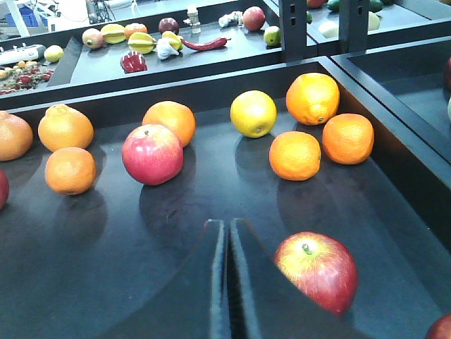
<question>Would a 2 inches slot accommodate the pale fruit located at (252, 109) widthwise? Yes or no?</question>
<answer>no</answer>
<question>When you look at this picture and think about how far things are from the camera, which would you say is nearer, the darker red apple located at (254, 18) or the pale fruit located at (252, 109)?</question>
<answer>pale fruit</answer>
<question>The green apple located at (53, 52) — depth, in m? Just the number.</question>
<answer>1.296</answer>
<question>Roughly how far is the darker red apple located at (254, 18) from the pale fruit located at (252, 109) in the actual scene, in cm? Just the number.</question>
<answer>74.5</answer>
